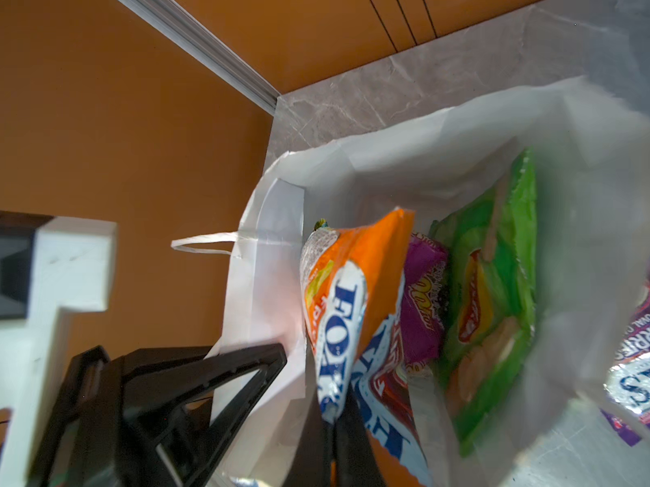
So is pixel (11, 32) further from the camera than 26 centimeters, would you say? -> Yes
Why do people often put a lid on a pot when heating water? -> A lid keeps the heat in so the water boils faster.
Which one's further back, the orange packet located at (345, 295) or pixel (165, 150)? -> Pixel (165, 150)
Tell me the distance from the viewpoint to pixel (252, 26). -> Approx. 51.3 centimeters
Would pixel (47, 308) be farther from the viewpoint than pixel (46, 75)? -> No
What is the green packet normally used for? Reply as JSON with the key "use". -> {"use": "holding snack food"}
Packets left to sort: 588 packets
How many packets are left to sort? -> There are 588 packets left to sort.
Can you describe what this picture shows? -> A black gripper is at an orange snack packet in an open white bag, with purple and green packets also in the bag and another packet on the surface outside it.
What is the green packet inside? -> The green packet is inside the white bag.
